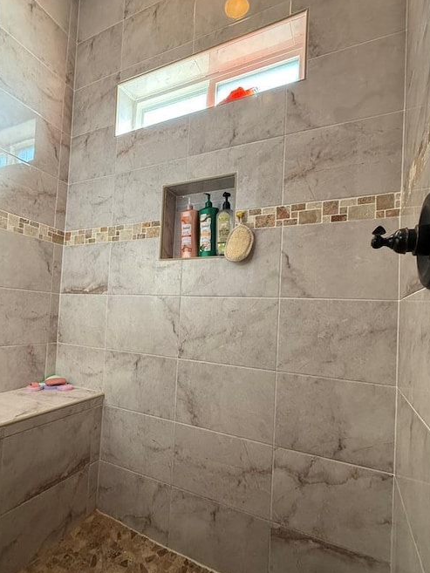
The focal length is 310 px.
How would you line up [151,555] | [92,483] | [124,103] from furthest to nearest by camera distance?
[124,103]
[92,483]
[151,555]

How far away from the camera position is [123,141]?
167 centimetres

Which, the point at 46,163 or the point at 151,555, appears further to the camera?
the point at 46,163

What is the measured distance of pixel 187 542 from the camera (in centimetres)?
126

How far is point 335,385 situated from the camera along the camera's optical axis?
1.14 m

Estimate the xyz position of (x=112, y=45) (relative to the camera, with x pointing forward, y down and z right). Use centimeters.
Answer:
(178, -135, -59)

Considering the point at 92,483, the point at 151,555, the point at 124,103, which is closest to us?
the point at 151,555

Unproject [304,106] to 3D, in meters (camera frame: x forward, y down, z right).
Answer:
(1.30, -0.70, 0.35)

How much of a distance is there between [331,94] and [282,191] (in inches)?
15.2

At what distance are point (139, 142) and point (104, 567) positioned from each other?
6.43ft

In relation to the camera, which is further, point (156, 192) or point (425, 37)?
point (156, 192)

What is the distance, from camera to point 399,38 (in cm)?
120

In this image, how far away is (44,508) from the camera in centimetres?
121

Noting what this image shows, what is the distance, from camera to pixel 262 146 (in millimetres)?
1354

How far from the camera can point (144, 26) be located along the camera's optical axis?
1701 millimetres

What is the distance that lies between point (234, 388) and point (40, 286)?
3.94ft

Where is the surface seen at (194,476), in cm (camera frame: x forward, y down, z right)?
(129, 84, -10)

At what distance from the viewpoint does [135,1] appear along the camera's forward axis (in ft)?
5.72

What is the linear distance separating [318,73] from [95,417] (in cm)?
183

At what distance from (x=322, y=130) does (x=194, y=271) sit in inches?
29.5

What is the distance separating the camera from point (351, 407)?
111 cm

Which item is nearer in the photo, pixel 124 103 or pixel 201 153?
pixel 201 153

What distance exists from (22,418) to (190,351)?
0.74 meters
